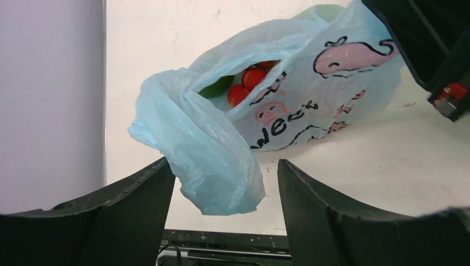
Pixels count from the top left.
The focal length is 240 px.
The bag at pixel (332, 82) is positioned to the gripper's right.
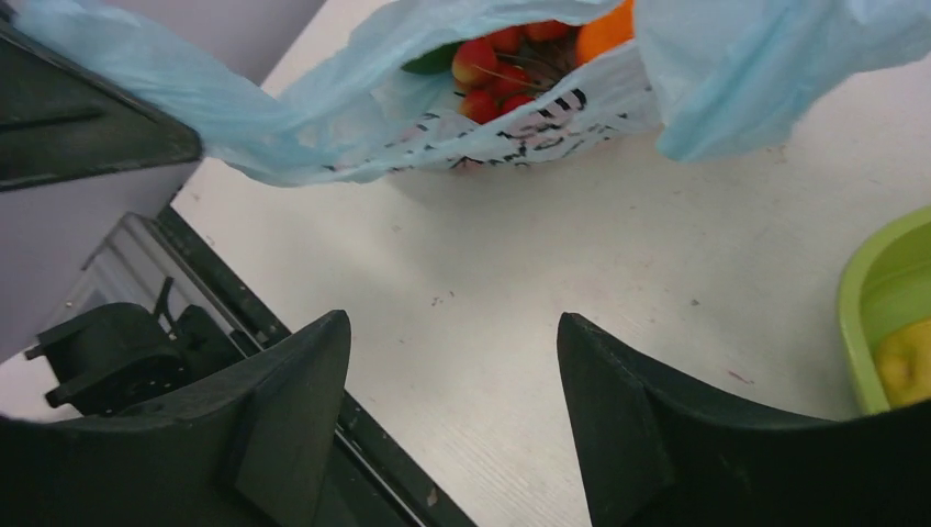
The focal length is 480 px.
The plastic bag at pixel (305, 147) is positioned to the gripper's left.
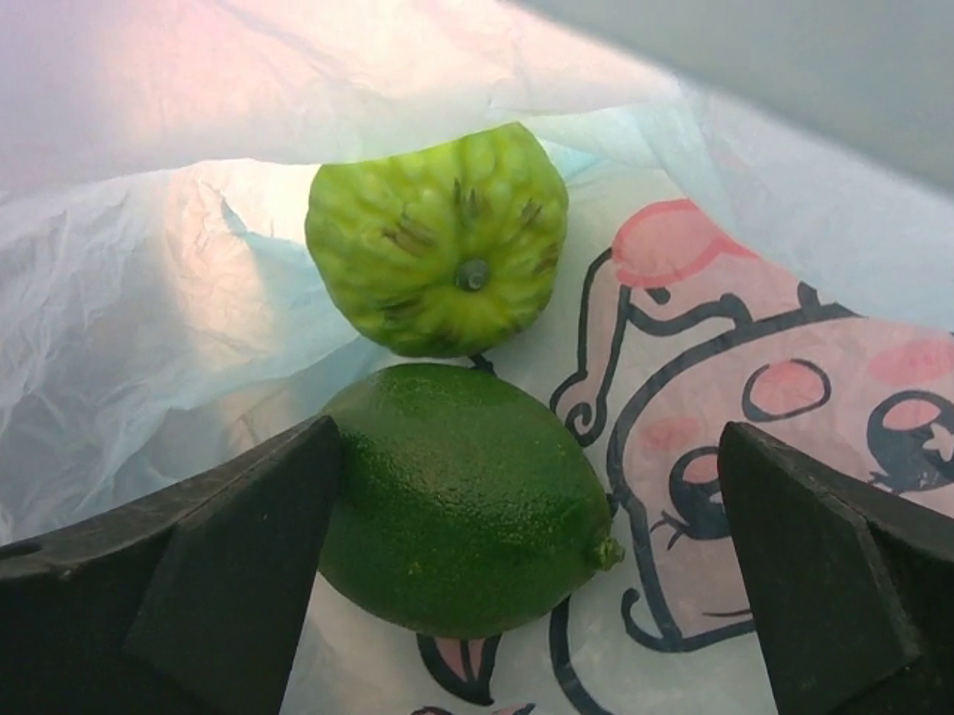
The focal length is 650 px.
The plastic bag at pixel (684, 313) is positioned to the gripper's right.
